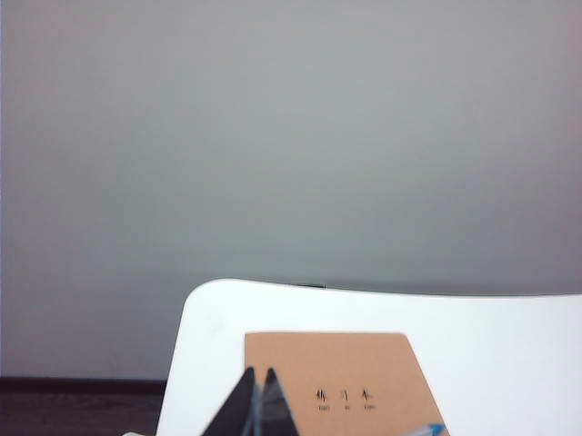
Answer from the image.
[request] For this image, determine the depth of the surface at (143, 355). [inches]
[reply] 42.1 in
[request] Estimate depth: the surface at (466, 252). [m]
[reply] 0.946 m
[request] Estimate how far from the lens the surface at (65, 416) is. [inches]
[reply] 41.9 in
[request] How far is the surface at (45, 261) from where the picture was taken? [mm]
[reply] 893 mm
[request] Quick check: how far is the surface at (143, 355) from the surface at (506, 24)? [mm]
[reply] 1079 mm
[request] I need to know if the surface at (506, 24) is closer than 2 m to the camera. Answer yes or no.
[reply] yes
